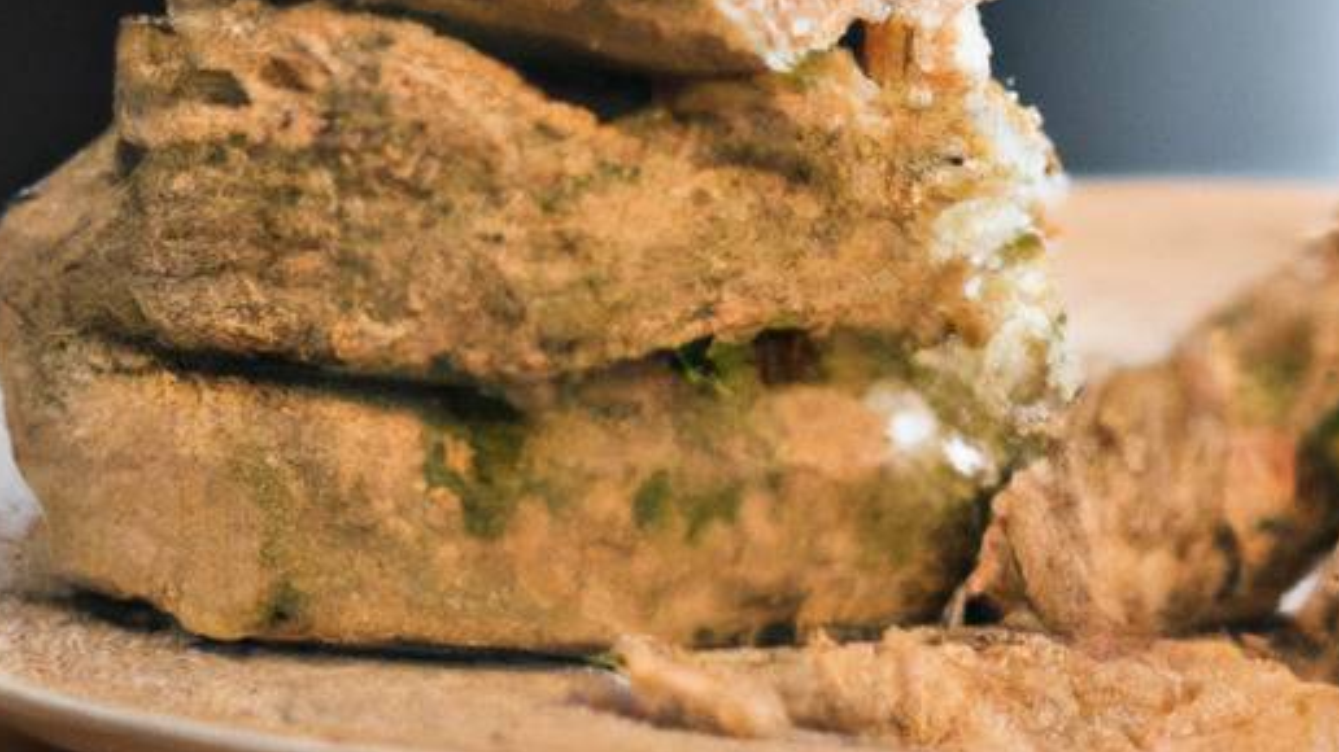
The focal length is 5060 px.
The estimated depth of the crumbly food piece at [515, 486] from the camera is 15.6 in.
